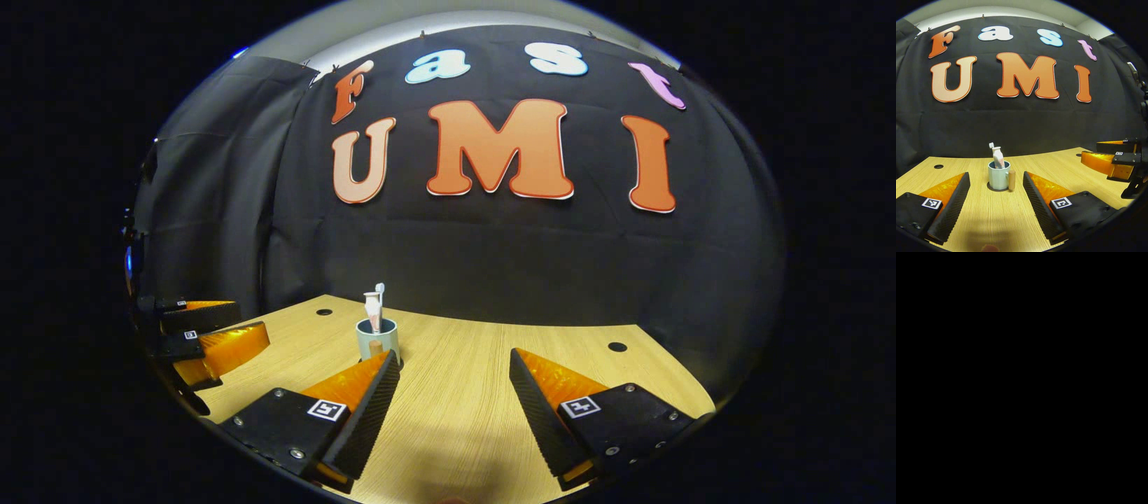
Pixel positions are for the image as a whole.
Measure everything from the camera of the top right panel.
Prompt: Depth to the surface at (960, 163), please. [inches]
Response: 21.0 inches or so.

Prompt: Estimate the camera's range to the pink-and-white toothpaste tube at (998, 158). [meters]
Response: 0.347 meters or so.

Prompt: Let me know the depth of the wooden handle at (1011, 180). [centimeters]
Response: About 32.0 centimeters from the camera.

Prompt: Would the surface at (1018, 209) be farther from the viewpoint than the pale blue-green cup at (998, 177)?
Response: No

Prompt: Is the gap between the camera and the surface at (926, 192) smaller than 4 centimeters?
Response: No

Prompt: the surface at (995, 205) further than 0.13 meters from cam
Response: Yes

